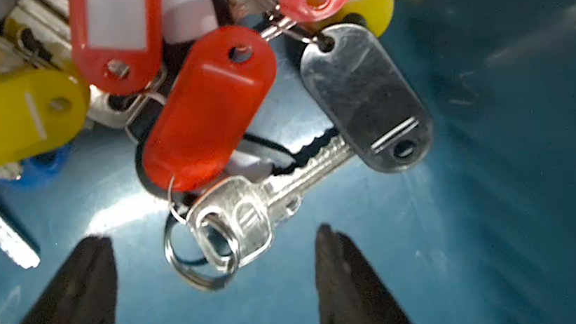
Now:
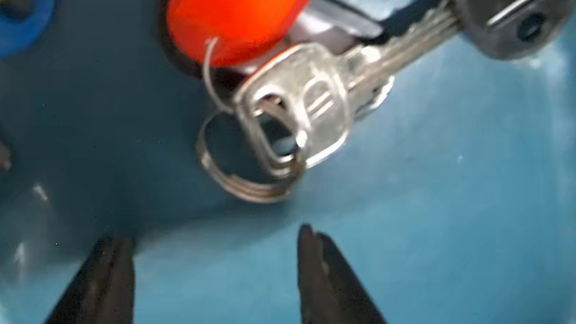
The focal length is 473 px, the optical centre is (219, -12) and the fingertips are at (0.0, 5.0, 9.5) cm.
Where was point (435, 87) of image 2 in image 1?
[341, 194]
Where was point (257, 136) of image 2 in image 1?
[204, 242]
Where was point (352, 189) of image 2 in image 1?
[287, 275]
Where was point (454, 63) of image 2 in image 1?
[353, 176]
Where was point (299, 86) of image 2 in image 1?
[231, 206]
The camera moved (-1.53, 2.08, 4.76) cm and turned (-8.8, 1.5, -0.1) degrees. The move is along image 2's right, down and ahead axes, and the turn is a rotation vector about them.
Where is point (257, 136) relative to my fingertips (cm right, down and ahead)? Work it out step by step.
Match in image 1: (204, 242)
Lens distortion: small
Without the rotation = (204, 242) rotated by (8.8, -1.5, 0.1) degrees = (193, 155)
Shift in x = 193 − 257 = -64 px
Pixels from centre = 193 − 219 = -26 px
Depth = (focal length × move right − pixels from centre × move ahead) ÷ shift = (473 × (-1.53) − (-26) × 4.76) ÷ (-64) = (-723.69 − (-123.76)) ÷ (-64) = -599.93 ÷ (-64) = 9.4 cm
Right of the camera ≈ 0.8 cm
Down from the camera ≈ 2.7 cm
From the fingertips = (right, down, depth) − fingertips = (0.8, 2.7, 9.4) − (0.0, 5.0, 9.5) = (0.8, -2.3, -0.1) cm
Would closing now pinch that exact spot? no
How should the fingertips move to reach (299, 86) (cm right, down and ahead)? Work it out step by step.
Match in image 1: (231, 206)
Lens distortion: small
Without the rotation = (231, 206) rotated by (8.8, -1.5, 0.1) degrees = (218, 123)
Shift in x = 218 − 299 = -81 px
Pixels from centre = 218 − 219 = -1 px
Depth = (focal length × move right − pixels from centre × move ahead) ÷ shift = (473 × (-1.53) − (-1) × 4.76) ÷ (-81) = (-723.69 − (-4.76)) ÷ (-81) = -718.93 ÷ (-81) = 8.9 cm
Right of the camera = (x − centre x) × depth ÷ focal length = (299 − 219) × 8.9 ÷ 473 = 1.5 cm
Down from the camera = (y − centre y) × depth ÷ focal length = (86 − (-12)) × 8.9 ÷ 473 = 1.8 cm
From the fingertips = (right, down, depth) − fingertips = (1.5, 1.8, 8.9) − (0.0, 5.0, 9.5) = (1.5, -3.2, -0.6) cm
Would closing now pinch that exact spot? no
